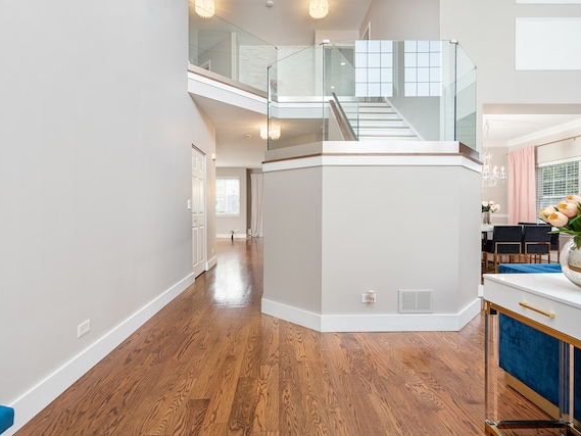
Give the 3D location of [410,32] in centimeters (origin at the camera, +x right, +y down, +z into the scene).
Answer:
(201, -310, 534)

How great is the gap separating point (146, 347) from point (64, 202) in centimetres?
133

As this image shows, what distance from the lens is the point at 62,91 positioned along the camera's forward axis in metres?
2.01

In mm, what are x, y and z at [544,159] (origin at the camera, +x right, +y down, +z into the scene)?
(6760, -1548, 8533)

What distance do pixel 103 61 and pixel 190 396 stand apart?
8.21ft

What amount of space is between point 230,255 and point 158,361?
556 cm

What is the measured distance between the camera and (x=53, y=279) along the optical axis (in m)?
1.91

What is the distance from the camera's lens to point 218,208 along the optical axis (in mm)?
12652

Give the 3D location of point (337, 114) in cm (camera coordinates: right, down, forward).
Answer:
(50, -109, 340)

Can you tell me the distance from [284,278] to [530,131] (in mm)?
8721

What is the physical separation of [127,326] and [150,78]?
247 centimetres

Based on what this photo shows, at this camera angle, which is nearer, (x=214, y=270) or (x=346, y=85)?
(x=346, y=85)

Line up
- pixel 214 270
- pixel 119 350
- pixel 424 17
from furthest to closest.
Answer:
pixel 214 270 > pixel 424 17 > pixel 119 350

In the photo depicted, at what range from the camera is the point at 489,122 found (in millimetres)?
7670

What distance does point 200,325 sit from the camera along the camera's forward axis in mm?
3151

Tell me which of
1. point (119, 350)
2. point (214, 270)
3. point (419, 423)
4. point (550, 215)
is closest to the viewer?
point (550, 215)

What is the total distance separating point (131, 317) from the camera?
2912mm

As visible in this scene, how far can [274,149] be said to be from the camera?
3.49 m

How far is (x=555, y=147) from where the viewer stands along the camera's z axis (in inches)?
322

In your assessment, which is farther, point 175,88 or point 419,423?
point 175,88

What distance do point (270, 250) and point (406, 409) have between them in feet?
6.46

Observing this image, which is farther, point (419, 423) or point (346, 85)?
point (346, 85)

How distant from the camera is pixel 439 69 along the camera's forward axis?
11.8ft
